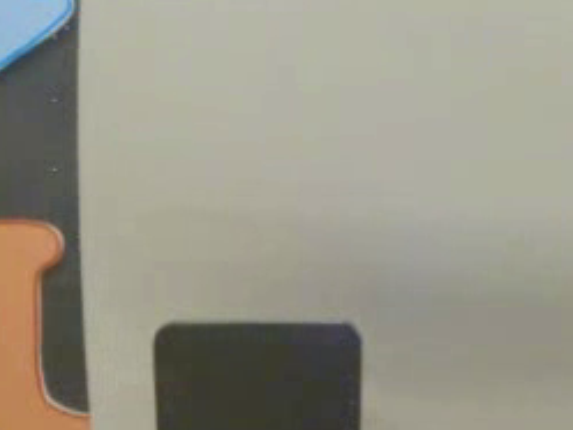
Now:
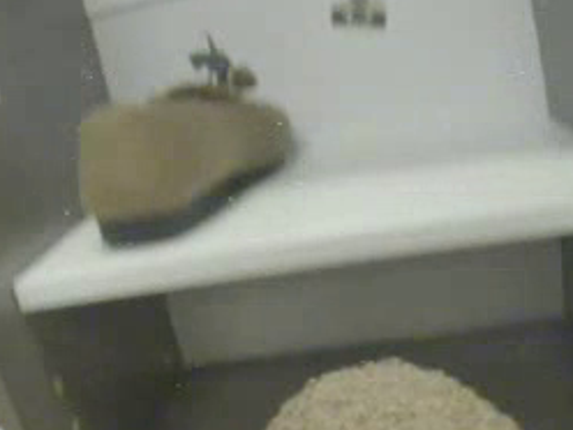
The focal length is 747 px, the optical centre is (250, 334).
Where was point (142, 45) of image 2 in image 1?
hidden
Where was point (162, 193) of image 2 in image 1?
out of view
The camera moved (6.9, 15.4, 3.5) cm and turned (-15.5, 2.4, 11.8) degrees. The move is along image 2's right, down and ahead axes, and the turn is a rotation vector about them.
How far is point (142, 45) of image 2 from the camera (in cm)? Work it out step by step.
Same point in image 1: hidden, so can't triangulate
Depth: about 56.4 cm
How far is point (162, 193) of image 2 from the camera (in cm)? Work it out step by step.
Same point in image 1: out of view, so can't triangulate
Depth: about 40.1 cm
